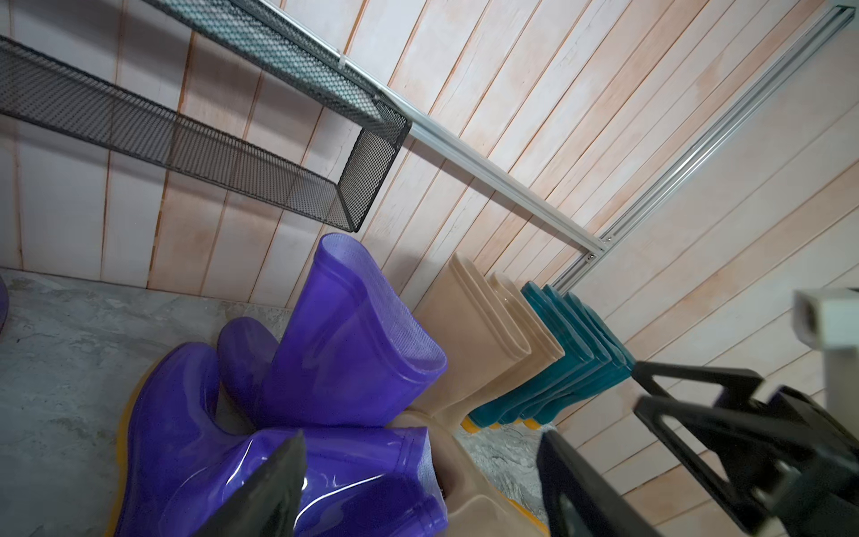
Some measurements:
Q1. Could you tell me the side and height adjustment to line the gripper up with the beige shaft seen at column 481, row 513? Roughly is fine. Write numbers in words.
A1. six centimetres to the right, twenty-two centimetres down

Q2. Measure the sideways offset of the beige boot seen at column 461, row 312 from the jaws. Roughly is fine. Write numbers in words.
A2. five centimetres to the right

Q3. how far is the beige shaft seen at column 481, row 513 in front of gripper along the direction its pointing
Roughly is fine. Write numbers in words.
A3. nine centimetres

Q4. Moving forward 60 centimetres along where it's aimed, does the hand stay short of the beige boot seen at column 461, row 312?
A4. no

